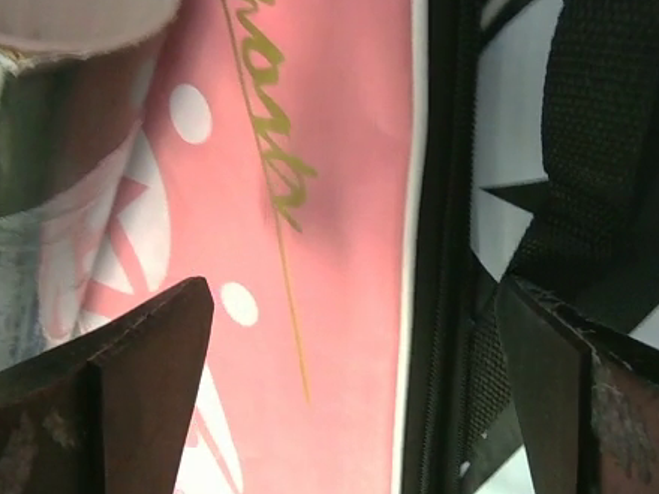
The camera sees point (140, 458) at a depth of 11 cm.
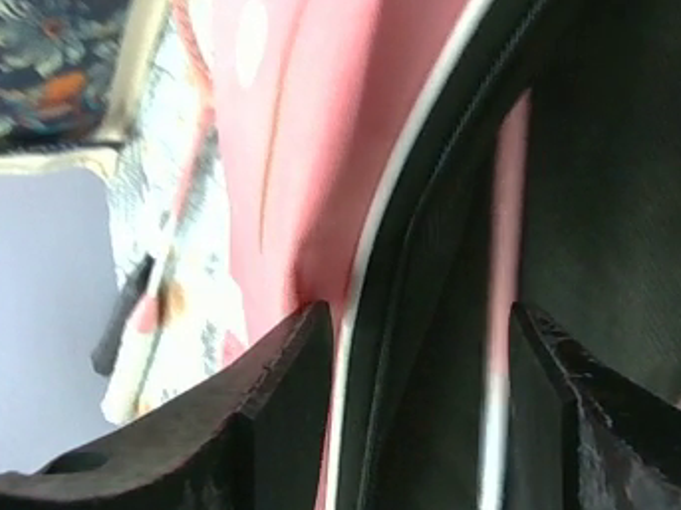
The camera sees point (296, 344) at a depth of 12 cm.
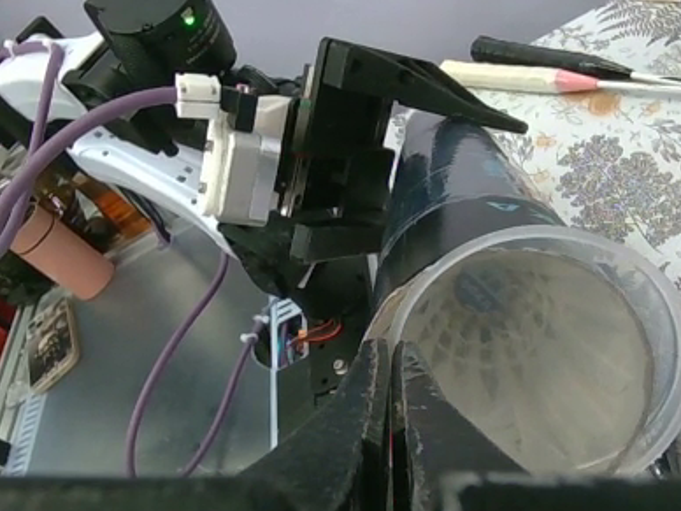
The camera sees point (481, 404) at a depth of 16 cm.
